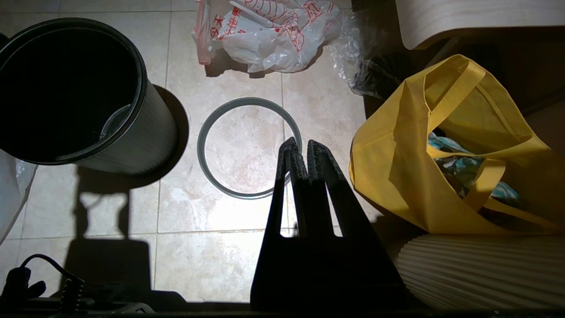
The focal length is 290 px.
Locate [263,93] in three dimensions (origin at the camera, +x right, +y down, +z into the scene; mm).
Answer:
(-53, -182, 803)

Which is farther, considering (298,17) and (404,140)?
(298,17)

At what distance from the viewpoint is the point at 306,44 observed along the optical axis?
772 millimetres

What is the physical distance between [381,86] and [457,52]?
407 mm

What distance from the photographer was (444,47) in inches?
15.08

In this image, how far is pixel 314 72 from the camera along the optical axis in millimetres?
840

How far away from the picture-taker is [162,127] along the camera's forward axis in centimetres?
60.0

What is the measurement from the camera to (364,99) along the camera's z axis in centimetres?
83.1

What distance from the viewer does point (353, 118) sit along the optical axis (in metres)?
0.812

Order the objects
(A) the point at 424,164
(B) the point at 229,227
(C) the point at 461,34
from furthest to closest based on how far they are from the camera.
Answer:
1. (B) the point at 229,227
2. (A) the point at 424,164
3. (C) the point at 461,34

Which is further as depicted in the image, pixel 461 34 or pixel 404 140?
pixel 404 140

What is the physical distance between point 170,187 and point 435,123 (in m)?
0.598

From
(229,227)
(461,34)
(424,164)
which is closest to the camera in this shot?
(461,34)

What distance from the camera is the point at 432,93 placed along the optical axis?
16.82 inches

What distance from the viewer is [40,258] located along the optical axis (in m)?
0.657

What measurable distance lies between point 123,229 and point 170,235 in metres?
0.115

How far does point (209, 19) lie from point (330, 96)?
37.9 cm

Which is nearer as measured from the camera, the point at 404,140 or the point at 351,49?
the point at 404,140

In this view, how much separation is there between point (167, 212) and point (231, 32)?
454mm

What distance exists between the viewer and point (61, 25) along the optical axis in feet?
1.526

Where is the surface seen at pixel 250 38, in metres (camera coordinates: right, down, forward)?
(-0.076, -0.285, 0.674)

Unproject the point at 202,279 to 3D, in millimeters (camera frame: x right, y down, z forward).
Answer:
(-185, 282, 657)

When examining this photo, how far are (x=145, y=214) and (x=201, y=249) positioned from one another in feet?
0.535
